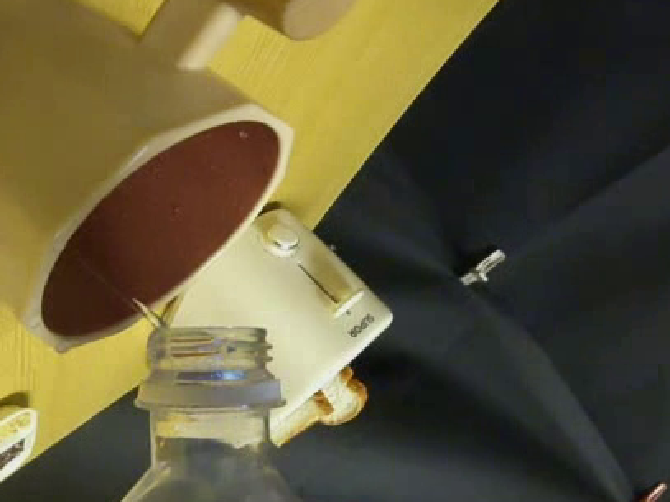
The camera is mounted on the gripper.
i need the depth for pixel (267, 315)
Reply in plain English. In camera coordinates, pixel (267, 315) has a depth of 17.3 inches.
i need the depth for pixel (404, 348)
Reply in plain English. In camera coordinates, pixel (404, 348) has a depth of 40.8 inches.
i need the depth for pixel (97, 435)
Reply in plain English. In camera coordinates, pixel (97, 435) has a depth of 24.9 inches.
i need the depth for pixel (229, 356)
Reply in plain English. In camera coordinates, pixel (229, 356) has a depth of 4.1 inches.
